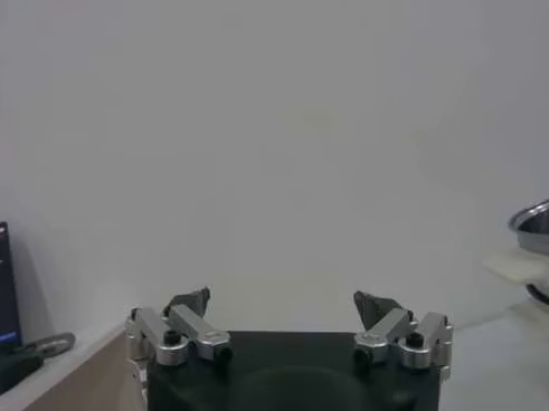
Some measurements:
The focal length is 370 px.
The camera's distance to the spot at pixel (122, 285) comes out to 73 centimetres.
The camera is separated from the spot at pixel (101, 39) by 71 centimetres.
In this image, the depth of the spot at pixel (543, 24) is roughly 64 centimetres.
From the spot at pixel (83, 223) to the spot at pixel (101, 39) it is 36 centimetres.
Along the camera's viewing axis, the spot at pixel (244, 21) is 69 centimetres out.
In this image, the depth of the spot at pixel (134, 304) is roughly 73 centimetres.
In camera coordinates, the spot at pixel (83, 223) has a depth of 73 centimetres.
